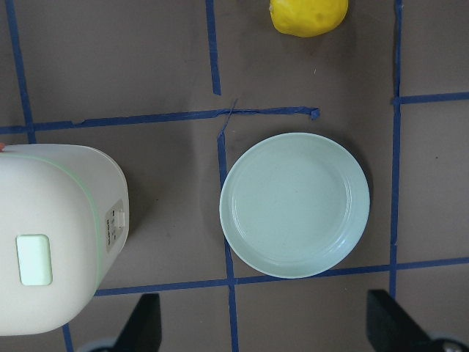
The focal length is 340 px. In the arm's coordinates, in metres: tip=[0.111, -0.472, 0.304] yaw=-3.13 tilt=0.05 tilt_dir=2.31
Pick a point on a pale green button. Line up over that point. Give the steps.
Pale green button: at (33, 247)
Going straight down, the gripper lands at: (238, 191)
Error right in the picture ≈ -0.176 m
Error up in the picture ≈ -0.011 m
Picture right, in the arm's axes = (cos(yaw), sin(yaw)) = (cos(-3.13), sin(-3.13)) = (-1.000, -0.012)
Picture up, in the arm's axes = (-sin(yaw), cos(yaw)) = (0.012, -1.000)
Move = error right × picture right + error up × picture up = -0.176 × (-1.000, -0.012) + (-0.011) × (0.012, -1.000) = (0.176, 0.013) m
Goal = tip + move = (0.111, -0.472) + (0.176, 0.013) = (0.287, -0.459) m
Distance to move = √(0.176² + 0.013²) = 0.176 m
Lined up to begin with (within 0.02 m)? 0.176 ≥ 0.02, so no
